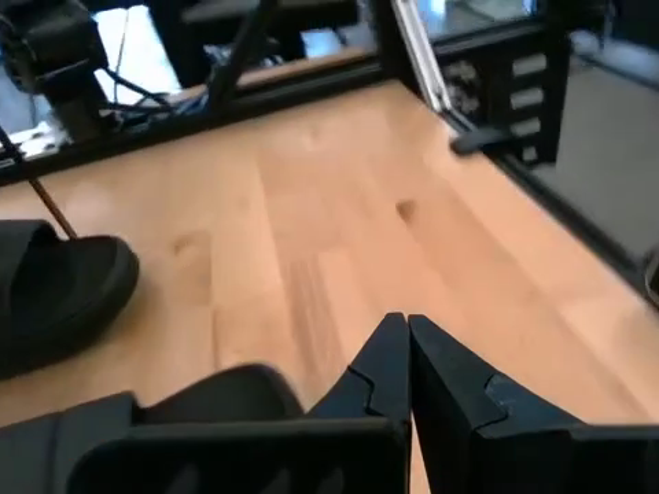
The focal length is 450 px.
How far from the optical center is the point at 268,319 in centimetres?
27.6

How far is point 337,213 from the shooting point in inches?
13.58

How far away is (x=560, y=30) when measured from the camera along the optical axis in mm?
526

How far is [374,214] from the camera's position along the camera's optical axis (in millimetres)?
333

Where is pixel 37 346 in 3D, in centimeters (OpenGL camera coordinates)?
(-16.5, -5.6, -26.3)

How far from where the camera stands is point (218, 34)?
75.5cm

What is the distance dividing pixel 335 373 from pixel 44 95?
0.44 metres

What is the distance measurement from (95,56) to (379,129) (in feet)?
1.00

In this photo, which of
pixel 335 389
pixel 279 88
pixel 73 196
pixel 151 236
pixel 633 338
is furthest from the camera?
pixel 279 88

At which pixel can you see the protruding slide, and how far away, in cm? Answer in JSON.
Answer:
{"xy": [205, 398], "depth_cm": 21.9}

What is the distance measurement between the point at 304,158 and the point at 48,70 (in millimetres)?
273

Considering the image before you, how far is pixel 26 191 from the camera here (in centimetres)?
50.4

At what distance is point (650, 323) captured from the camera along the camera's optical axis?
0.687ft

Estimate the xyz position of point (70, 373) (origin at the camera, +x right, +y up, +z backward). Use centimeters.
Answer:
(-15.6, -7.7, -28.0)

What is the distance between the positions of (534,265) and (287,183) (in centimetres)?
22.2

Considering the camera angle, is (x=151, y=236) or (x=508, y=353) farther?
(x=151, y=236)

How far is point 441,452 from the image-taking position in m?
0.07

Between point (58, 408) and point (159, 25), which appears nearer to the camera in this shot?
point (58, 408)
